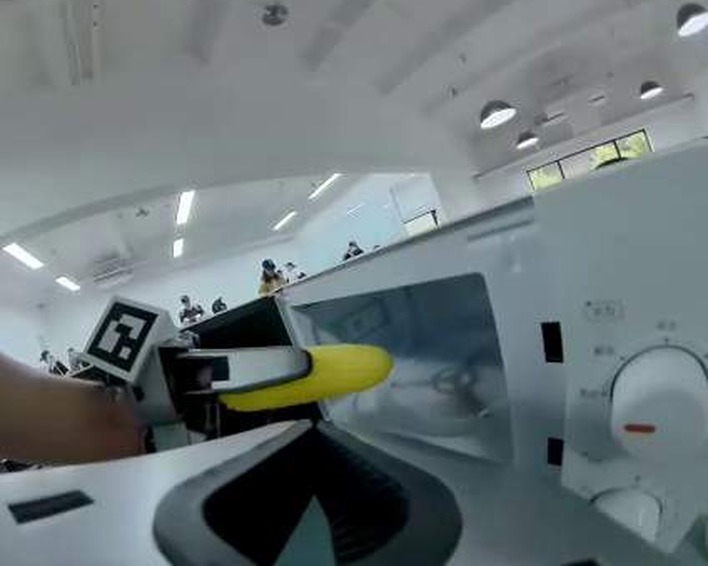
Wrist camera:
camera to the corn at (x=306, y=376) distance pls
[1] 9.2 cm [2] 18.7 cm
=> 2
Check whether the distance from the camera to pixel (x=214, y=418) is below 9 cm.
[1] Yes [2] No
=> 2
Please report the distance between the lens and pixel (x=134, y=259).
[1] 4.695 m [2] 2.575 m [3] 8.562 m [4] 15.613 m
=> 1
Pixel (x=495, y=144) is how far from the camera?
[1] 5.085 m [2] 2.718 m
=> 1
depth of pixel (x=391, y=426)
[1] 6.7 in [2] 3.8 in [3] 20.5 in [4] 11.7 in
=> 4
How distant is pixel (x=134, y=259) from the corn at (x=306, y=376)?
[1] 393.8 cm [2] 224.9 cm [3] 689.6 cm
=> 3
